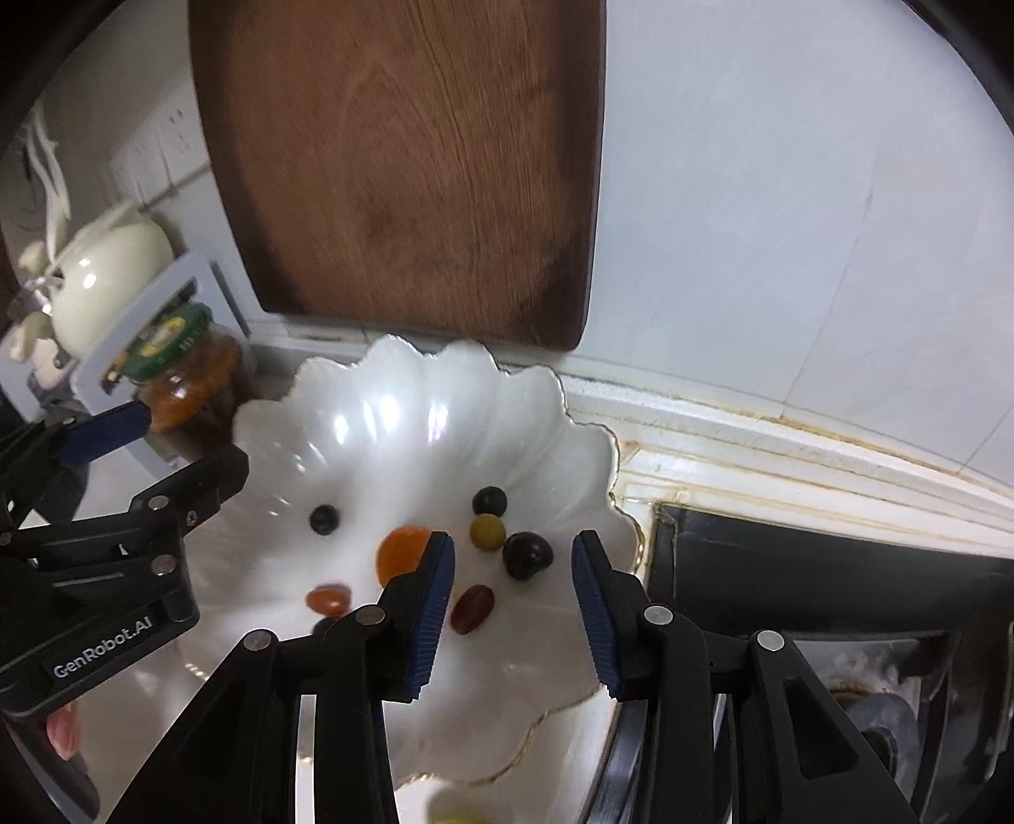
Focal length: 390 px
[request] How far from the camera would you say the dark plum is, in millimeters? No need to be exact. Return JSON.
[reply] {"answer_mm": 213}
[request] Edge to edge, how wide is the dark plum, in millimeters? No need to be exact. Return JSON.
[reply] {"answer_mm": 29}
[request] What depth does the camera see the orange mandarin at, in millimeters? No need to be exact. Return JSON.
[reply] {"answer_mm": 204}
